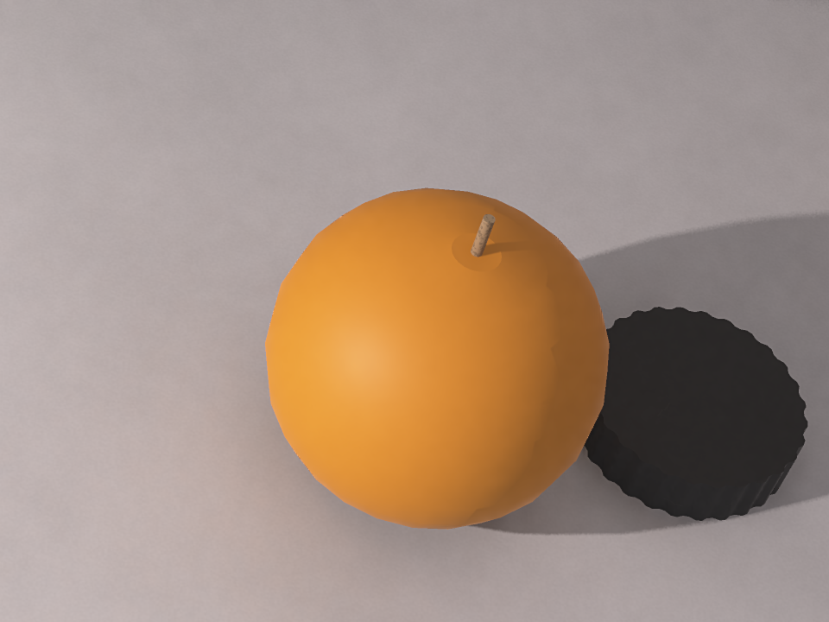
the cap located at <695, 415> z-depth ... 52.0 centimeters
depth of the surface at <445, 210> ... 46.8 centimeters
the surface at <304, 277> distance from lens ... 46.8 centimeters
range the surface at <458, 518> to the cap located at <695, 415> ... 7.8 centimeters
